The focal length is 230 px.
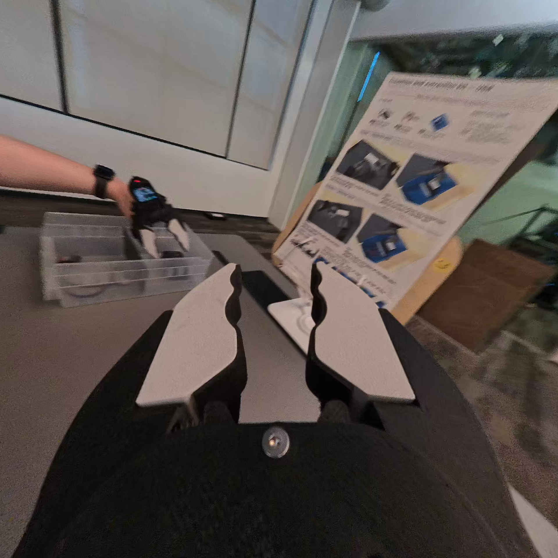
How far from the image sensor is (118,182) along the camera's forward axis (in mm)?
520

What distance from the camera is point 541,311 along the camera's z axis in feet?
14.047

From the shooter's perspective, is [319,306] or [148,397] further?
[319,306]

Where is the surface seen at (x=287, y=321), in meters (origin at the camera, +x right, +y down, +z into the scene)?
(0.023, 0.108, 0.595)

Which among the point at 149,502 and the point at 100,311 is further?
the point at 100,311

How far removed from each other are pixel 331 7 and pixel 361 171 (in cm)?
375.6

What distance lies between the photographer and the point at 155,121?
7.891 ft

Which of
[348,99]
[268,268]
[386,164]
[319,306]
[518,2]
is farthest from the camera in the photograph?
[348,99]

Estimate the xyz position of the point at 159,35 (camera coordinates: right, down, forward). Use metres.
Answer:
(-1.077, -2.189, 2.103)

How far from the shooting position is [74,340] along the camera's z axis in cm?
38.3

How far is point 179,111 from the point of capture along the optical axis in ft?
8.152

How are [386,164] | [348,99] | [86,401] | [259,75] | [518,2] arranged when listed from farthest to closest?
[348,99], [259,75], [518,2], [386,164], [86,401]

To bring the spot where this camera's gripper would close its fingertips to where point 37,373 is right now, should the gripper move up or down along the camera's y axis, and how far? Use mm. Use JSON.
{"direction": "down", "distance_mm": 139}

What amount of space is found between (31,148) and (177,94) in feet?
8.608

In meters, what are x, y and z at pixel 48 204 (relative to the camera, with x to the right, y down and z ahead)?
(-2.094, -0.681, 2.132)

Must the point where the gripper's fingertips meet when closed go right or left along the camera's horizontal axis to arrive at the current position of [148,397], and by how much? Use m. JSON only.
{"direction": "left", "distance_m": 0.034}

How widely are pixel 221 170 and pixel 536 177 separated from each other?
614.8 centimetres

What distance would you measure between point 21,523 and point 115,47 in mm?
3042

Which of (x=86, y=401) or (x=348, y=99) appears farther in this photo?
(x=348, y=99)

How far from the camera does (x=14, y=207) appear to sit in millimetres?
1928

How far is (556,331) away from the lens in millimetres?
3645

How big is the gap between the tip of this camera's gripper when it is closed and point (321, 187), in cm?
44.4

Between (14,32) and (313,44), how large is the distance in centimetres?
281.5

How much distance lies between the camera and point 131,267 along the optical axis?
456mm

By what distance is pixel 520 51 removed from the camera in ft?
8.001

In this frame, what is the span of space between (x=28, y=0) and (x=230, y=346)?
3050mm

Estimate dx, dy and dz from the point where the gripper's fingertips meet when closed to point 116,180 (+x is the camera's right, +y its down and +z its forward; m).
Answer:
(-0.360, -0.210, 0.375)
